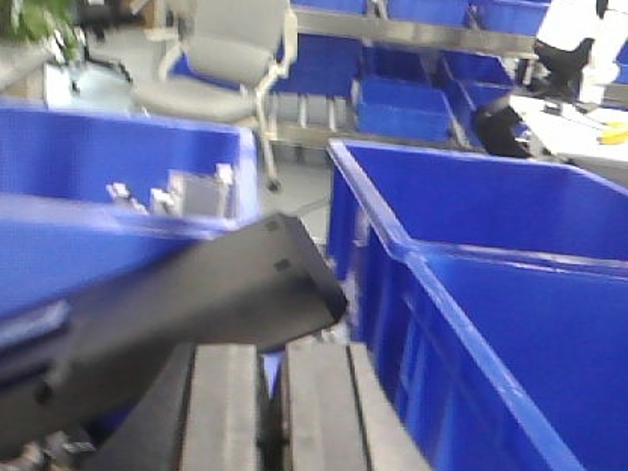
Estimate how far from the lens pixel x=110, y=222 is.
~52.4cm

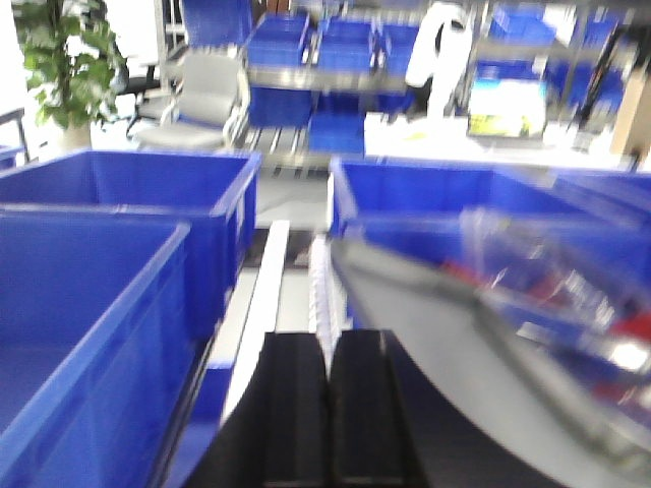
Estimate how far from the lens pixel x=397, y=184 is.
~99.2cm

